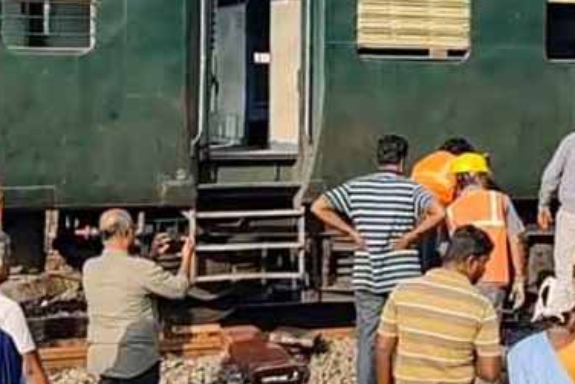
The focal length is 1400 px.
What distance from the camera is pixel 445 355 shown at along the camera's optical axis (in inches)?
207

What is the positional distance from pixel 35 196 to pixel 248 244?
1.50m

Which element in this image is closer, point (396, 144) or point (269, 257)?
point (396, 144)

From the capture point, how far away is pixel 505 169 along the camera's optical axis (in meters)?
10.5

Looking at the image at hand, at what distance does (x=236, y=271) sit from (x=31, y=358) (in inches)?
188

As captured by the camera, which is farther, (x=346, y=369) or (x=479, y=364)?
(x=346, y=369)

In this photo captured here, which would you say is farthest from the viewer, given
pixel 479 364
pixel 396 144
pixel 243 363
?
pixel 243 363

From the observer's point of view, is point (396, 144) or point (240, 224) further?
point (240, 224)

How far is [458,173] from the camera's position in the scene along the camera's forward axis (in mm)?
8620

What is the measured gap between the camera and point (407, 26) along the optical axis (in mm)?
10080

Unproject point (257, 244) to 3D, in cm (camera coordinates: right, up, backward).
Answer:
(-21, -36, -983)

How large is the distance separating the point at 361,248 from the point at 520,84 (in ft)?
10.4

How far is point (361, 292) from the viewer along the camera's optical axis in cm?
769

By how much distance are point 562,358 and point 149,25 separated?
5.10 m

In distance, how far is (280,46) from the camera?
34.6 ft

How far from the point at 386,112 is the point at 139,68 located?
1.80 metres

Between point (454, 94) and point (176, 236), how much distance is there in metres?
2.27

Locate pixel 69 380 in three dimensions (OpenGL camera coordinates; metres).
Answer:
(-1.36, -1.17, -8.93)

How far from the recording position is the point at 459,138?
1010 centimetres

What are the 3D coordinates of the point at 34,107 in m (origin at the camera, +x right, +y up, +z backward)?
(-1.67, 0.56, -9.31)

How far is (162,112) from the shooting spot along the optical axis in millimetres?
9595

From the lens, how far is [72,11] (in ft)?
30.8

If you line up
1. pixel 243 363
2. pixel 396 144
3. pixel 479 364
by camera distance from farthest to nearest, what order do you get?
pixel 243 363 → pixel 396 144 → pixel 479 364
